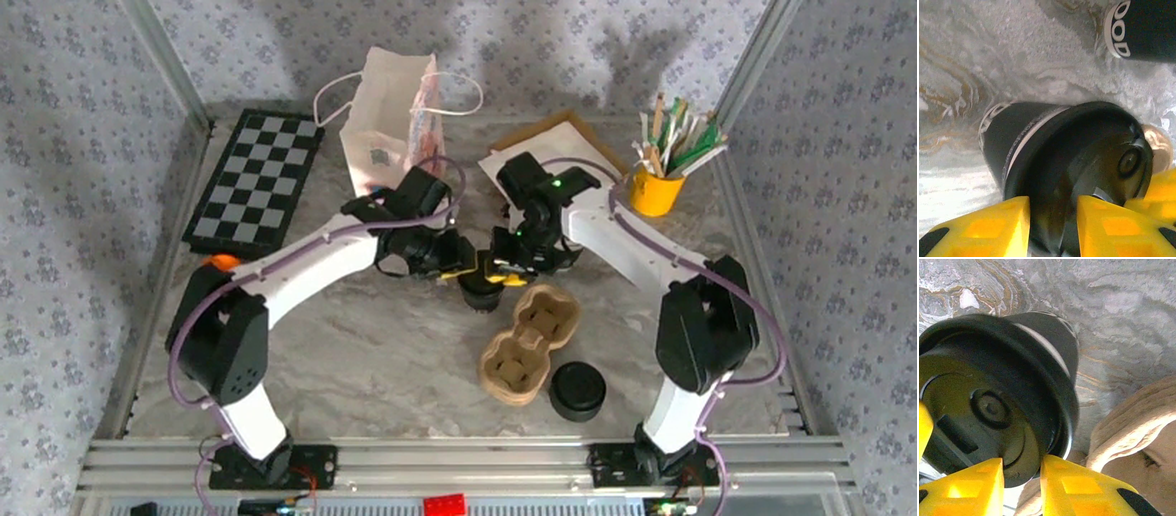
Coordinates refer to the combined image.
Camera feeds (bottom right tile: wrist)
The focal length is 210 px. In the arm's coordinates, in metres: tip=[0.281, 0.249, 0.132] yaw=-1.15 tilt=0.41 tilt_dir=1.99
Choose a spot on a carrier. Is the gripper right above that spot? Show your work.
Carrier: pixel (1147, 430)
Spot straight below the gripper: (1022, 466)
Error right in the picture ≈ 0.053 m
Error up in the picture ≈ 0.001 m
Picture right, in the arm's axes = (cos(yaw), sin(yaw)) = (cos(-1.15), sin(-1.15)) = (0.408, -0.913)
Picture up, in the arm's axes = (-sin(yaw), cos(yaw)) = (0.913, 0.408)
Move = error right * picture right + error up * picture up = 0.053 * (0.408, -0.913) + 0.001 * (0.913, 0.408) = (0.023, -0.048) m
New position = tip + move = (0.281, 0.249) + (0.023, -0.048) = (0.304, 0.201) m
Length of the move = sqrt(0.023^2 + (-0.048)^2) = 0.053 m
Lined up (within 0.02 m)? 0.053 >= 0.02, so no
